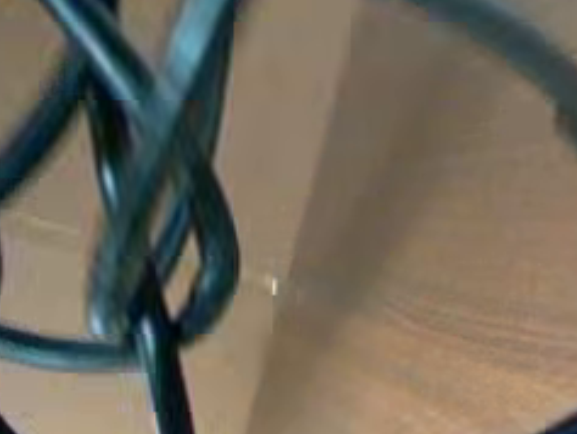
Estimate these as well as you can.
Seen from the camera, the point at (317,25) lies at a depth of 103.4 cm.
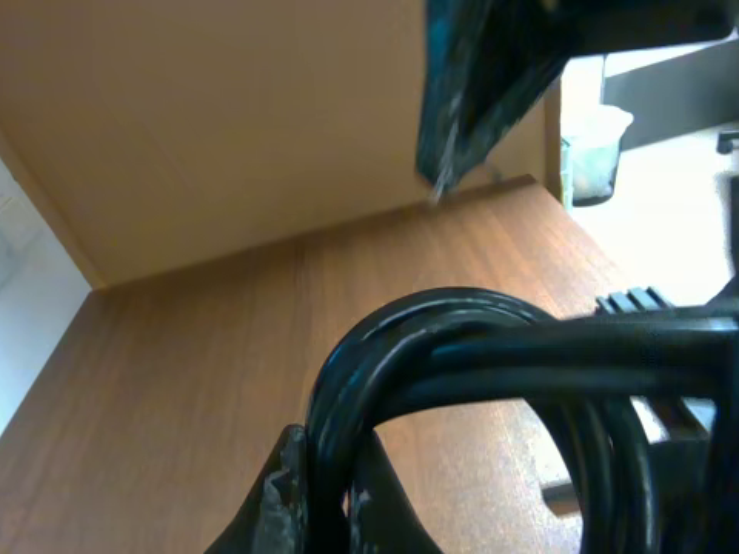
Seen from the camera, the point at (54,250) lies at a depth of 81.5 cm.
